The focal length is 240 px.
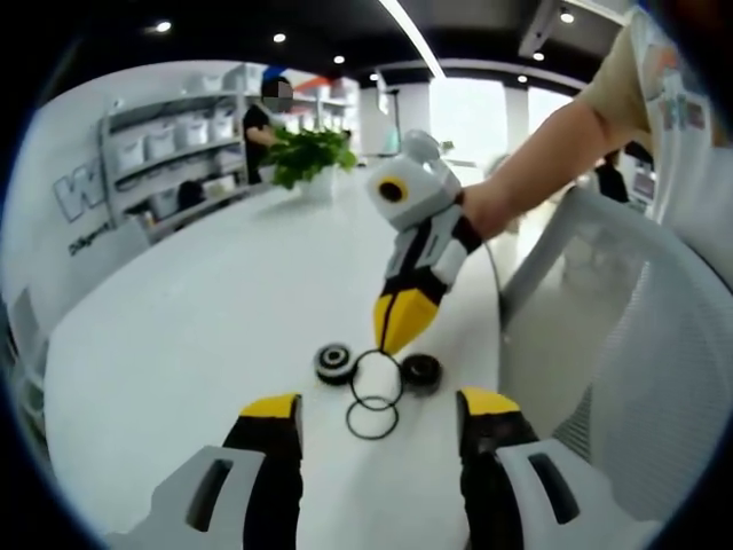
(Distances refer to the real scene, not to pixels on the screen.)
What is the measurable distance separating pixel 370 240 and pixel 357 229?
78 mm

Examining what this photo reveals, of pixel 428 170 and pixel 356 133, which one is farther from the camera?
pixel 356 133

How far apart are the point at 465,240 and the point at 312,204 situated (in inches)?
29.67

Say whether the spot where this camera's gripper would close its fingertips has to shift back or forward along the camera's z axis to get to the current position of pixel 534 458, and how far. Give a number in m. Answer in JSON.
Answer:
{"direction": "back", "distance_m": 0.071}

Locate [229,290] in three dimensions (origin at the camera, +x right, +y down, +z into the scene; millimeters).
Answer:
(-254, 15, 374)

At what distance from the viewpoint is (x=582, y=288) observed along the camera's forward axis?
4.984ft

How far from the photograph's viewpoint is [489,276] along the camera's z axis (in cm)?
36.1

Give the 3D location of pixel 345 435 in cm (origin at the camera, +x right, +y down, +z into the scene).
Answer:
(-2.4, 12.8, 17.3)

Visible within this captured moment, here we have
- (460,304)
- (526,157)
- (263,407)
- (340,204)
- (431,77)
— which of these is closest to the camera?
(263,407)

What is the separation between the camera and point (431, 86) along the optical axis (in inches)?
150.70

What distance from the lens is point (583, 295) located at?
1.445 m

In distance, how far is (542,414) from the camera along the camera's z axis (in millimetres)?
807

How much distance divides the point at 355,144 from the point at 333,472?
16.988 feet

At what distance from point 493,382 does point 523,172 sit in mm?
224

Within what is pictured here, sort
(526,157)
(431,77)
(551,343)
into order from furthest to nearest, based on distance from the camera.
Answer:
(431,77) → (551,343) → (526,157)

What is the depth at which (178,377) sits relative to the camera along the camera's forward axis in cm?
21.2

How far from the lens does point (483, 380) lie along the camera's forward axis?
0.207 m

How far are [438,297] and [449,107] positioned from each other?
5.468 meters

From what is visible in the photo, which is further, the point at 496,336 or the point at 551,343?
the point at 551,343

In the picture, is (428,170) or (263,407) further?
(428,170)

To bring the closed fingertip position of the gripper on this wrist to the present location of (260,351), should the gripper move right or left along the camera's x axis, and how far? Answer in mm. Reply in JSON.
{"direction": "left", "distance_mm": 138}

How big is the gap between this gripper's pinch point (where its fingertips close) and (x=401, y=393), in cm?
10.0

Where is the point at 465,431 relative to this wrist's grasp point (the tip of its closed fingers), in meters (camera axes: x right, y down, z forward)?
(0.031, -0.002, -0.040)

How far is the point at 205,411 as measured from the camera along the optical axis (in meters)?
0.180

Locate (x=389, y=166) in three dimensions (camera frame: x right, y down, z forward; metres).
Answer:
(0.013, -0.099, 0.192)

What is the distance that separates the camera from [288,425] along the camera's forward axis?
77 mm

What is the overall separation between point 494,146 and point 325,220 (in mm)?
5033
